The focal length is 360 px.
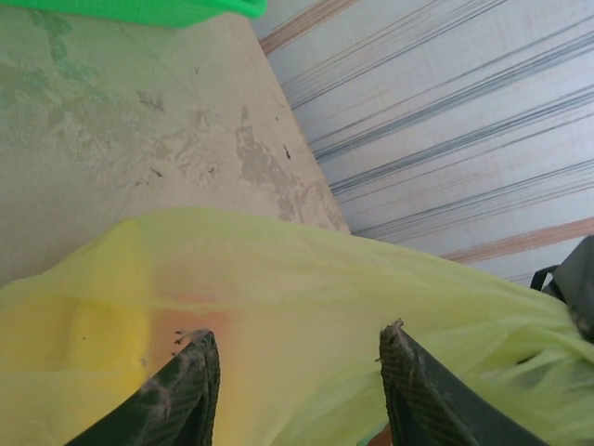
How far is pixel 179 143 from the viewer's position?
0.357 meters

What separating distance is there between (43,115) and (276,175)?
0.303m

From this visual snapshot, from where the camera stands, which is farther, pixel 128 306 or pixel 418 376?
pixel 128 306

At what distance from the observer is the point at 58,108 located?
0.257 meters

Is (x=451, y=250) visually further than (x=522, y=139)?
Yes

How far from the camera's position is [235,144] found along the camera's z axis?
0.443 meters

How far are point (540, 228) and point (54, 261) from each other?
0.741m

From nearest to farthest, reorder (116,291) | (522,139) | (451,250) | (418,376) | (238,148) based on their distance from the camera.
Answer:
(418,376) → (116,291) → (238,148) → (522,139) → (451,250)

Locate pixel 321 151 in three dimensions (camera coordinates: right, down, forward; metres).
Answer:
(0.056, -0.135, 0.711)

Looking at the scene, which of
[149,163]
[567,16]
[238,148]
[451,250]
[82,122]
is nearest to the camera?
[82,122]

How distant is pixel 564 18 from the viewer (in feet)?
1.692

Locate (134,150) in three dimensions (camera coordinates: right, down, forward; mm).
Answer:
(-135, -59, 305)

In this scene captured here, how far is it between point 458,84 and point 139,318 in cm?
59.1

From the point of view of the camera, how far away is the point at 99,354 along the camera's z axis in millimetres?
213

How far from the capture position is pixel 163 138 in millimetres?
340

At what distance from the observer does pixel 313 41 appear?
62.6 cm

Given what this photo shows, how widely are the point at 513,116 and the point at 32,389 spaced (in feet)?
2.268

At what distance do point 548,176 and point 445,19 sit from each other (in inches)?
12.37

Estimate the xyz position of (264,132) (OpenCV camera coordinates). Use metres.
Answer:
(-0.042, -0.126, 0.518)

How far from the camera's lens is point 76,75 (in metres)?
0.278

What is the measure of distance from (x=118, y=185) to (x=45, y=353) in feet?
0.429

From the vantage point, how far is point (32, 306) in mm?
203
